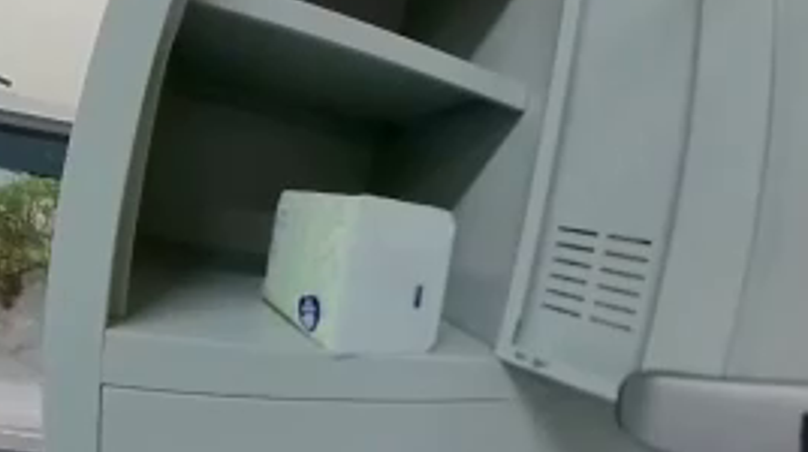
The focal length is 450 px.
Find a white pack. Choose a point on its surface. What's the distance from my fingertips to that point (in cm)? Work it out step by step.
Where the fingertips would meet: at (452, 451), depth ≈ 11.0 cm
White pack: at (360, 269), depth ≈ 25.0 cm
Forward = object depth - fingertip depth = 25.0 - 11.0 = 14.0 cm
Right of the fingertips ≈ -4.2 cm
Down from the fingertips ≈ -3.8 cm
Total distance = √(forward² + right² + down²) = √(14.0² + (-4.2)² + (-3.8)²) = 15.1 cm
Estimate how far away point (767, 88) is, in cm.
21.0
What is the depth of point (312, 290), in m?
0.266
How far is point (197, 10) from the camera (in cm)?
25.3
